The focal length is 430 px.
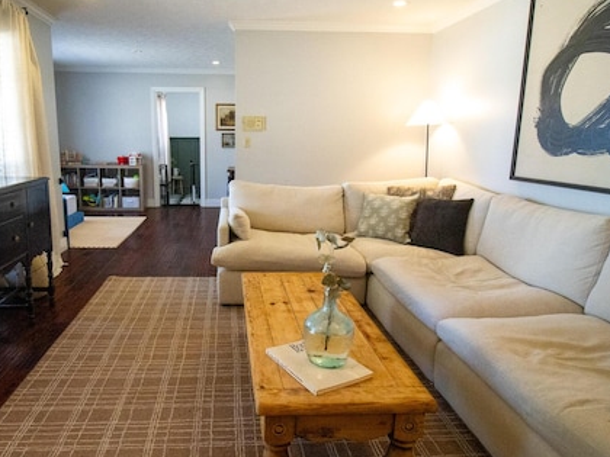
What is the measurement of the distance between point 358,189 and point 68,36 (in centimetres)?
373

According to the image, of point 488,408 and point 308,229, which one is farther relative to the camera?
point 308,229

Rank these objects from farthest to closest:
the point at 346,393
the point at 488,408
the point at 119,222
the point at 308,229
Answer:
the point at 119,222 > the point at 308,229 > the point at 488,408 > the point at 346,393

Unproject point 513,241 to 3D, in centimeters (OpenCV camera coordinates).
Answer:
(128, 8, 290)

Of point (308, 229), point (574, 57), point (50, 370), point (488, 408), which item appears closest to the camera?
point (488, 408)

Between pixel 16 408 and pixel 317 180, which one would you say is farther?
pixel 317 180

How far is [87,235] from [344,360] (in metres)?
4.67

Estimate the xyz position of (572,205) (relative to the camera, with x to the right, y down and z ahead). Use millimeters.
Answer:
(1613, -146, 2886)

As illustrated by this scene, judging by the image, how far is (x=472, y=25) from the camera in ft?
12.8

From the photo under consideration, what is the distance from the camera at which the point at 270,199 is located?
12.6 ft

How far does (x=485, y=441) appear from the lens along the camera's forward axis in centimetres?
183

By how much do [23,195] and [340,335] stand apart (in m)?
2.27

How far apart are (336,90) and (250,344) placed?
3426 mm

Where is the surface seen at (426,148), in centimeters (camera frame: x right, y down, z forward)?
(126, -85, 478)

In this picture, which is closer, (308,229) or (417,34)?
(308,229)

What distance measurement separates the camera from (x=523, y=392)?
1.61 metres

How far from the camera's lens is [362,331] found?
1957mm

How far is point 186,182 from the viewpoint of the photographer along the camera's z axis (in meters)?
8.47

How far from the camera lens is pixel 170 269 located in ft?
13.4

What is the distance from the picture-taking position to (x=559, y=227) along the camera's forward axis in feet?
8.51

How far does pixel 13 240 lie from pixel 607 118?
3.48m

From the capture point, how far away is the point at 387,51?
4560mm

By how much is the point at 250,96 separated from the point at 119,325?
8.81ft
